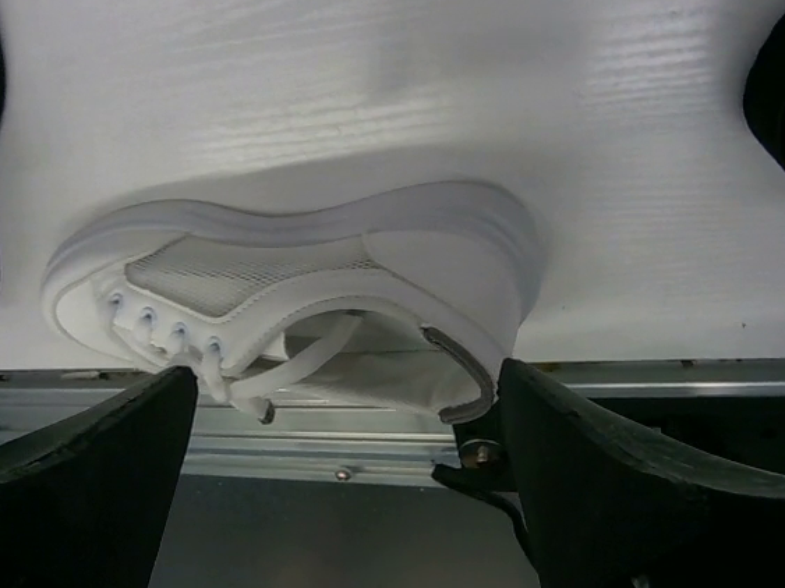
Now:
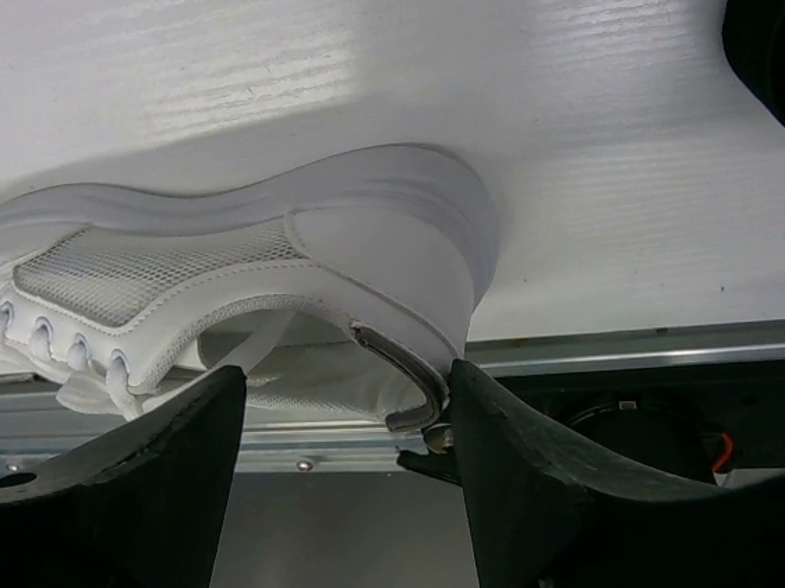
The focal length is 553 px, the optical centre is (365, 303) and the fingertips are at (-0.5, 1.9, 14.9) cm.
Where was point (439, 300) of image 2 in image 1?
[493, 310]
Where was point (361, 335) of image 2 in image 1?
[428, 333]
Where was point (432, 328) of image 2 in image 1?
[487, 333]
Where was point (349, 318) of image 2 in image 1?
[419, 319]
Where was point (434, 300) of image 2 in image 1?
[486, 308]
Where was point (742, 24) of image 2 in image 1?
[760, 95]
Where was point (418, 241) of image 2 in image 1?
[475, 260]
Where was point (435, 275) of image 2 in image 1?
[488, 288]
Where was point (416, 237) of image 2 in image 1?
[473, 256]
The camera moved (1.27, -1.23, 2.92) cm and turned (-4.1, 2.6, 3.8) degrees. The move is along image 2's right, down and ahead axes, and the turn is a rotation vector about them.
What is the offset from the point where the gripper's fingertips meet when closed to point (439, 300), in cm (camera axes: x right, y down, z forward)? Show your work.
Match in image 1: (493, 310)
Lens distortion: small
Without the rotation = (493, 310) rotated by (4.1, -2.6, -3.8) degrees = (466, 263)
Parallax in y = 263 - 300 = -37 px
Pixels from centre = 263 - 303 = -40 px
Depth = (focal length * move down - pixels from centre * move ahead) / parallax = (553 * (-1.23) - (-40) * 2.92) / (-37) = (-680.19 - (-116.8)) / (-37) = -563.39 / (-37) = 15.2 cm
Right of the camera = (x - centre x) * depth / focal length = (439 - 365) * 15.2 / 553 = 2.0 cm
Down from the camera = (y - centre y) * depth / focal length = (300 - 303) * 15.2 / 553 = -0.1 cm
From the fingertips = (right, down, depth) - fingertips = (2.0, -0.1, 15.2) - (-0.5, 1.9, 14.9) = (2.5, -2.0, 0.3) cm
Between the fingers? no
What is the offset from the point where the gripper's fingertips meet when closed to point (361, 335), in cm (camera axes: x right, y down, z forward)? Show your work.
Match in image 1: (428, 333)
Lens distortion: small
Without the rotation = (428, 333) rotated by (4.1, -2.6, -3.8) degrees = (403, 290)
Parallax in y = 290 - 335 = -45 px
Pixels from centre = 290 - 303 = -13 px
Depth = (focal length * move down - pixels from centre * move ahead) / parallax = (553 * (-1.23) - (-13) * 2.92) / (-45) = (-680.19 - (-37.96)) / (-45) = -642.23 / (-45) = 14.3 cm
Right of the camera = (x - centre x) * depth / focal length = (361 - 365) * 14.3 / 553 = -0.1 cm
Down from the camera = (y - centre y) * depth / focal length = (335 - 303) * 14.3 / 553 = 0.8 cm
From the fingertips = (right, down, depth) - fingertips = (-0.1, 0.8, 14.3) - (-0.5, 1.9, 14.9) = (0.4, -1.1, -0.6) cm
Between the fingers? maybe
